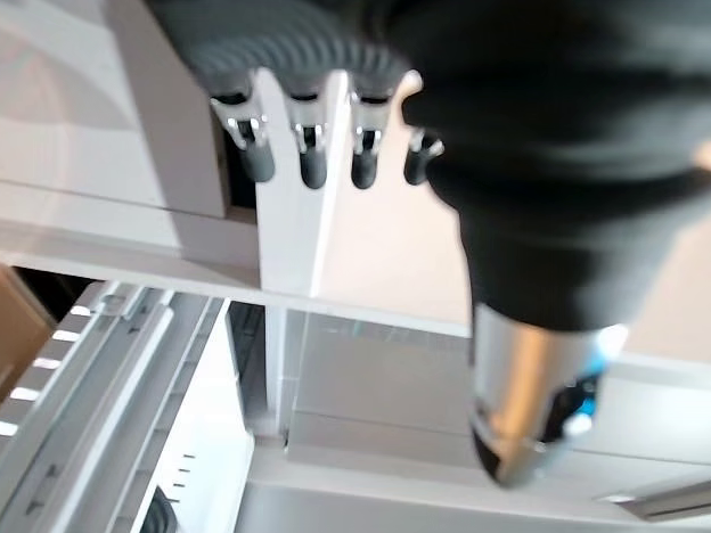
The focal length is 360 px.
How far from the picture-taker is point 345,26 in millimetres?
65

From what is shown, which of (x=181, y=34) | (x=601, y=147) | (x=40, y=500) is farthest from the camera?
(x=40, y=500)

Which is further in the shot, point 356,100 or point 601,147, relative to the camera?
point 356,100

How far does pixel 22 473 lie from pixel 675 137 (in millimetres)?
483

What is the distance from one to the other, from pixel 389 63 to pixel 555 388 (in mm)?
74

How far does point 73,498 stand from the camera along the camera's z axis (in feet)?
1.02

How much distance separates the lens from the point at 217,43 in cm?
7.4

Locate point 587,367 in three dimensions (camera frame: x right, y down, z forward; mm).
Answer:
(45, 20, 68)

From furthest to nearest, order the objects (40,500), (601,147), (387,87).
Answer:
(40,500), (387,87), (601,147)

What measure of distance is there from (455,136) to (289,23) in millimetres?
36

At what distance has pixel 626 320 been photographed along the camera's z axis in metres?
0.06

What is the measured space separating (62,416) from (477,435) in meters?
0.43

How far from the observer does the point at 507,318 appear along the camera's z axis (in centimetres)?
6.9

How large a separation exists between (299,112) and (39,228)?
34.2cm

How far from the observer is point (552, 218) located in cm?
5.5

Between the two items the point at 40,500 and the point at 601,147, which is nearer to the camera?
the point at 601,147

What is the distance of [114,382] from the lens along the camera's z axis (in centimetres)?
37.9

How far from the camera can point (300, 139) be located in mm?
156

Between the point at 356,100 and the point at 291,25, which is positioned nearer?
the point at 291,25

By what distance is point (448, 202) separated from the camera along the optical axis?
0.224 ft

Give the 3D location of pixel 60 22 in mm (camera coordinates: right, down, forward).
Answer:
(-183, -151, 232)

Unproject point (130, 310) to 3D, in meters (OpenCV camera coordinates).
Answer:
(-0.271, 0.054, 0.435)

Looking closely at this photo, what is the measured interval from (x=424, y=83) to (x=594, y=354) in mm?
59
